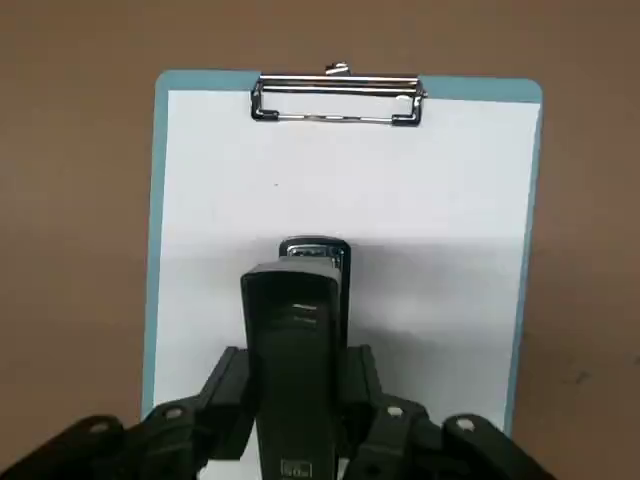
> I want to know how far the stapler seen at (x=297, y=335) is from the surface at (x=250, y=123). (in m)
0.145 metres
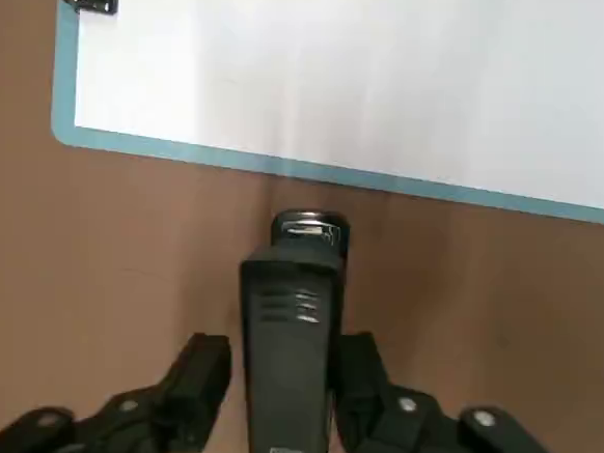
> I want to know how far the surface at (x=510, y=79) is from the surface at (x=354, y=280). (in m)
0.127 metres
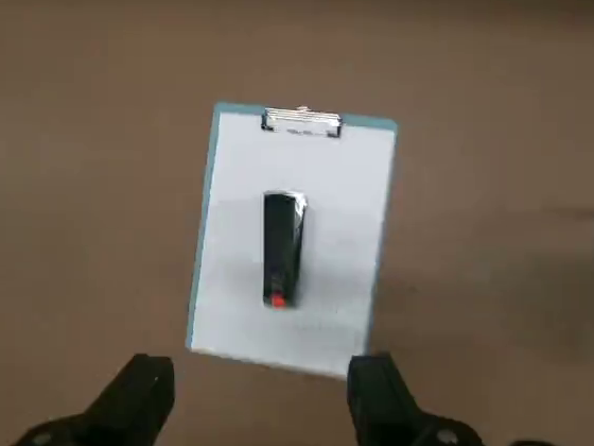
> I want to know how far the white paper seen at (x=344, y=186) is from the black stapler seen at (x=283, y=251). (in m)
0.116 metres
